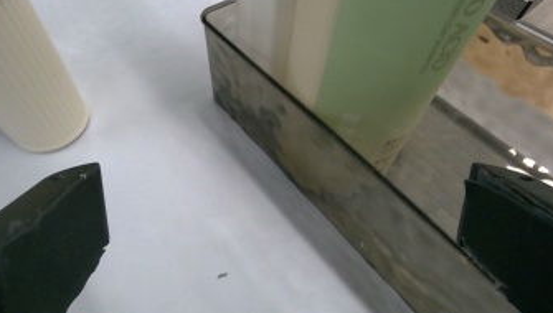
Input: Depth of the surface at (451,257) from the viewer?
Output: 6.0 in.
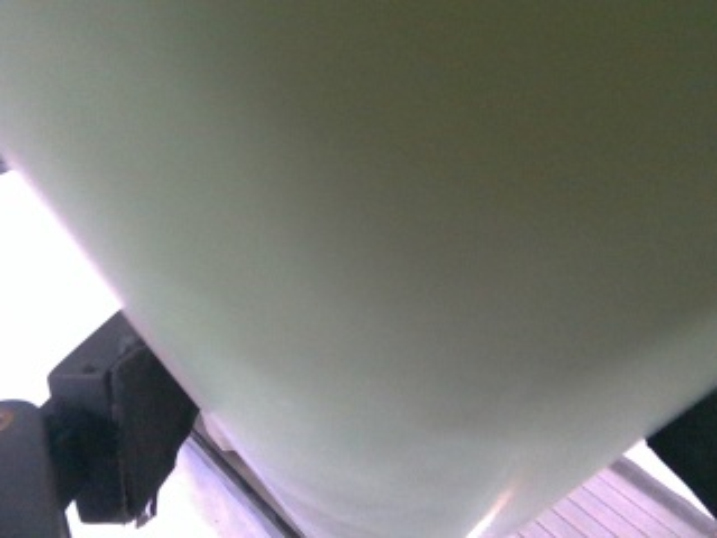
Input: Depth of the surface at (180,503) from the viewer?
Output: 9.1 in.
